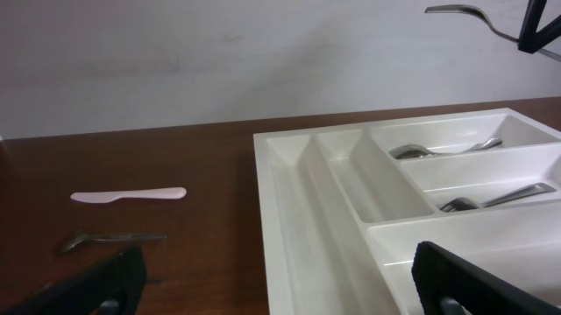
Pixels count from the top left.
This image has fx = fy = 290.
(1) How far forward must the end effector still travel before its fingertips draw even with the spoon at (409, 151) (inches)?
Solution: 13.3
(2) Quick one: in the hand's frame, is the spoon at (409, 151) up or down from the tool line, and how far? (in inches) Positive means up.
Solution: -4.6
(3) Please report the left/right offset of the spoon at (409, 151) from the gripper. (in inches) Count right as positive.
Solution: 8.0
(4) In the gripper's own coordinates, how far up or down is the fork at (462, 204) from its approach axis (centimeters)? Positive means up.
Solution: -12.9
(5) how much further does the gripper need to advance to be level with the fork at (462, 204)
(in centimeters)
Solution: 21.2
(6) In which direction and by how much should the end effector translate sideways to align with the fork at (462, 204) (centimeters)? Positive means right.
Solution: 22.0
